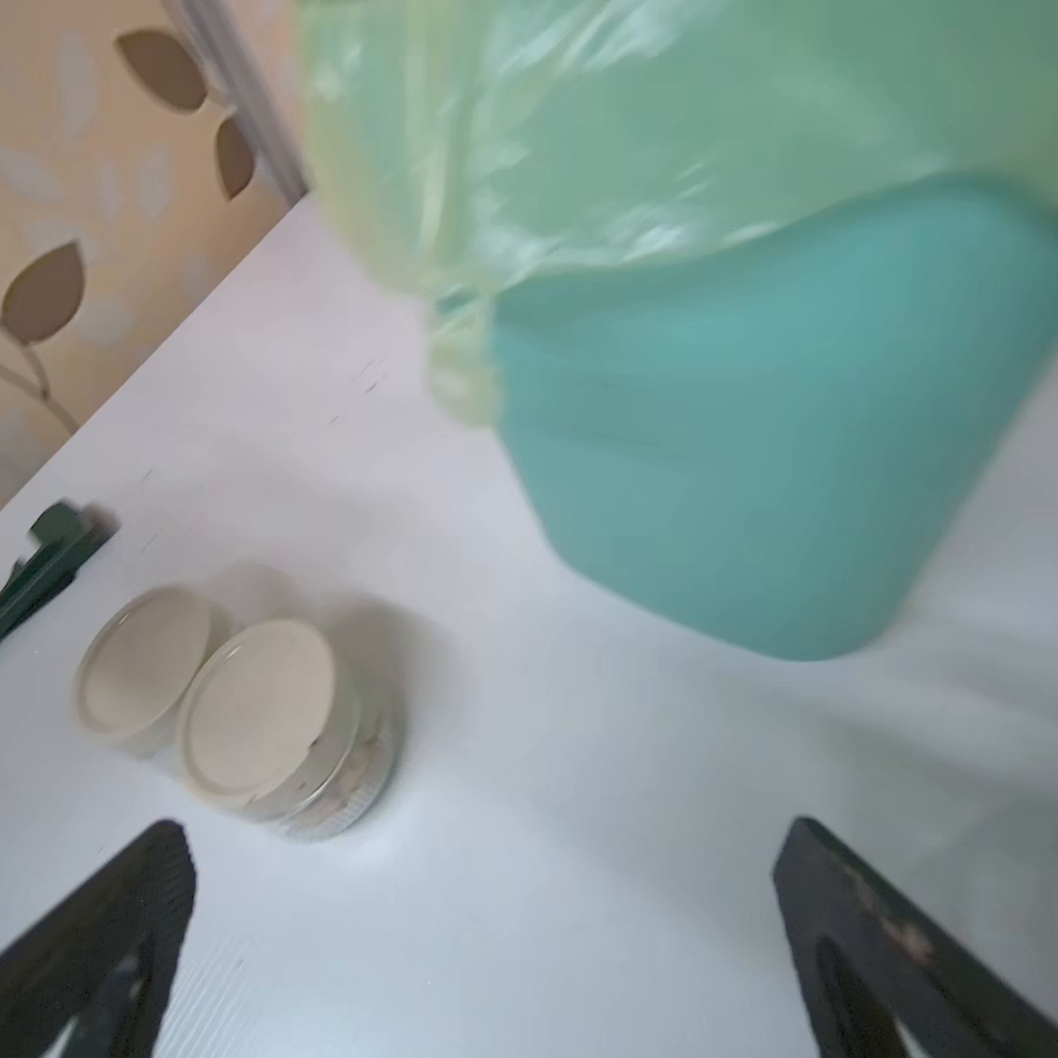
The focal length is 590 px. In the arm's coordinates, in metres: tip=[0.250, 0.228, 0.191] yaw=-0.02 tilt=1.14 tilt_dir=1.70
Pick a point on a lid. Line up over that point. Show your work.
Lid: at (258, 703)
Going straight down, the gripper lands at: (616, 950)
Offset right in the image ≈ -0.143 m
Offset up in the image ≈ 0.084 m
Image right, in the arm's axes = (cos(yaw), sin(yaw)) = (cos(-0.02), sin(-0.02)) = (1.000, -0.020)
Image up, in the arm's axes = (-sin(yaw), cos(yaw)) = (0.020, 1.000)
Move = offset right × image right + offset up × image up = -0.143 × (1.000, -0.020) + 0.084 × (0.020, 1.000) = (-0.141, 0.087) m
New position = tip + move = (0.250, 0.228) + (-0.141, 0.087) = (0.109, 0.315) m
Length of the move = √((-0.141)² + 0.087²) = 0.166 m
Lined up already (within 0.02 m)? 0.166 ≥ 0.02, so no
